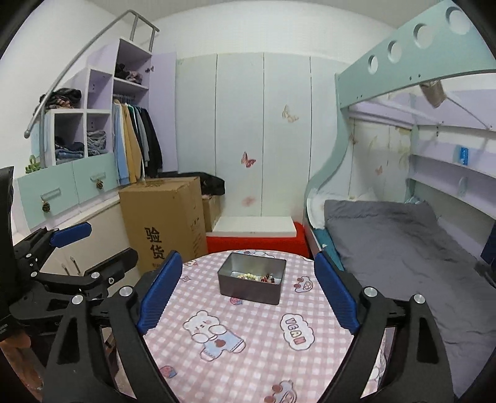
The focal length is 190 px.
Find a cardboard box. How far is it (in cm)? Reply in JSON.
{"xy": [212, 210], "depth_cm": 142.8}
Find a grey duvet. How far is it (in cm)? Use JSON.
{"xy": [395, 246], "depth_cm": 83.1}
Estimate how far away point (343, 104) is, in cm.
122.1
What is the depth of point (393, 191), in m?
1.471
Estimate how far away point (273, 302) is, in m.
0.380
